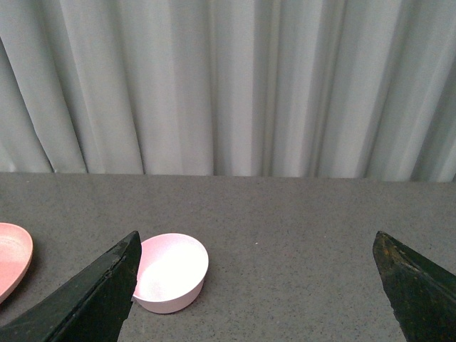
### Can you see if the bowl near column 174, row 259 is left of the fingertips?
yes

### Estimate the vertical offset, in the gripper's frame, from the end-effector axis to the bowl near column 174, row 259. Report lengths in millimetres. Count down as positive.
280

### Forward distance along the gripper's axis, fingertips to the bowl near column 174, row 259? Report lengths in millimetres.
252

